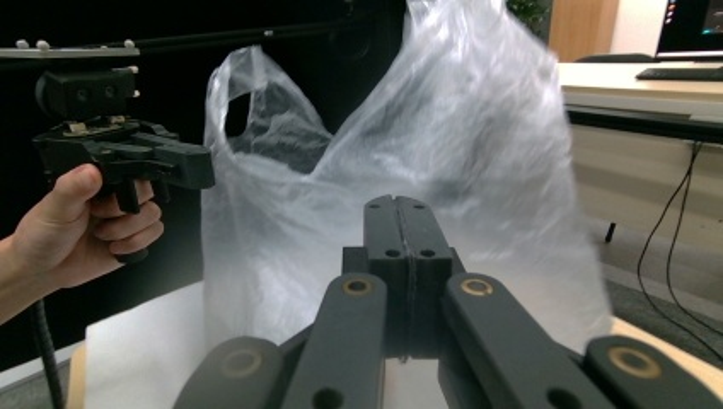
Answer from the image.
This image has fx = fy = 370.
Input: So how far away from us is the spot at pixel column 142, row 217 in this picture?
Output: About 289 mm
Input: What is the distance between the camera and the spot at pixel column 87, row 104?
Output: About 255 mm
Input: Which of the spot at pixel column 173, row 172 or the spot at pixel column 585, row 178 is the shorter distance from the camera?
Output: The spot at pixel column 173, row 172
